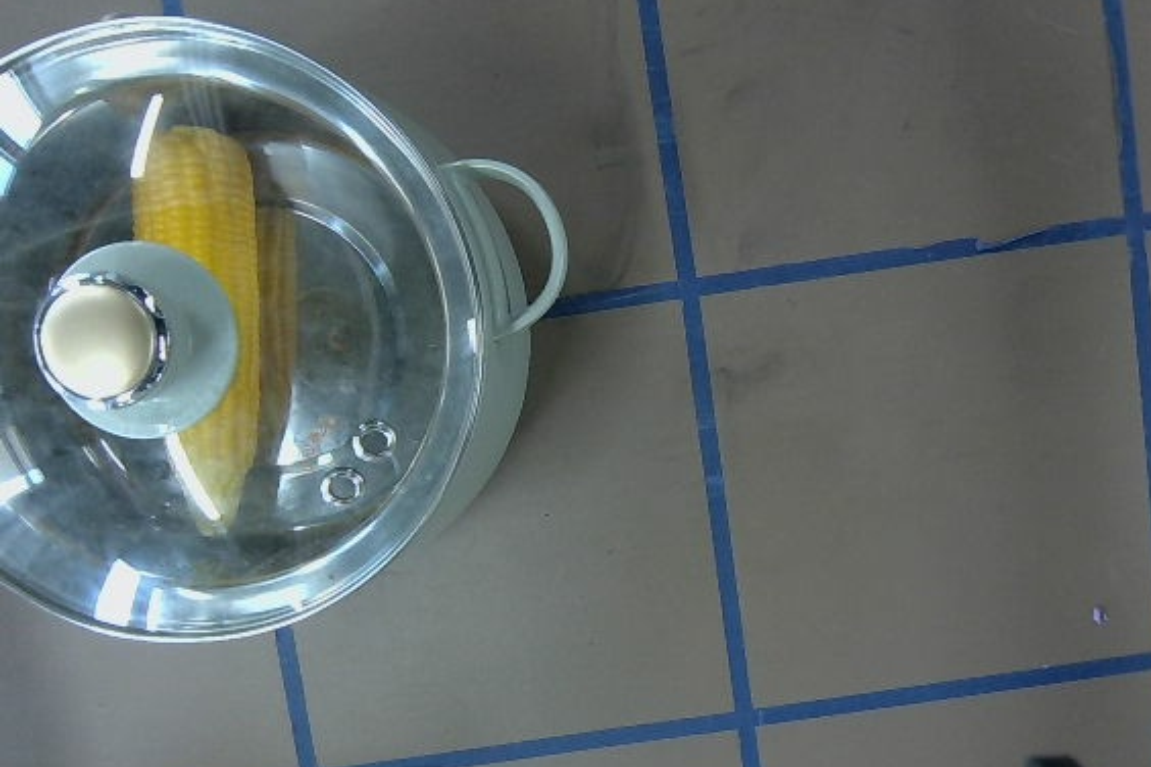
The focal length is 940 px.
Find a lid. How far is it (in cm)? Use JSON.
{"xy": [347, 311], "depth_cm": 41.9}
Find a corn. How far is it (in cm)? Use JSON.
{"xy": [203, 229], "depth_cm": 39.9}
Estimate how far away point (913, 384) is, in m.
0.502
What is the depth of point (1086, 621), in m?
0.517
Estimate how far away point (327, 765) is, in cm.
52.3
